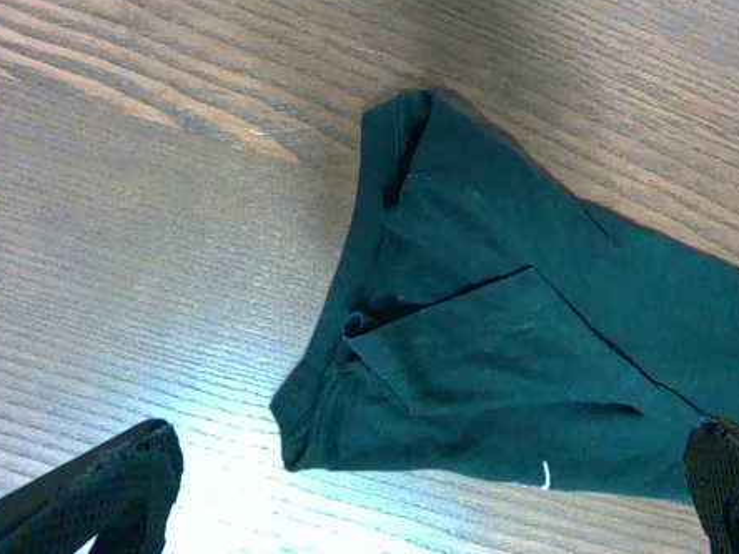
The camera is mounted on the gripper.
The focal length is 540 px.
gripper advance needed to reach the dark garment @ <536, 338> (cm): 17.3
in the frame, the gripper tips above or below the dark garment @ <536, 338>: below
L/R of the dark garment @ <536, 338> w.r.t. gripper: right
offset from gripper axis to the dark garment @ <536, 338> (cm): right by 5.5; down by 9.7
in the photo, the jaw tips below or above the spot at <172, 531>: above
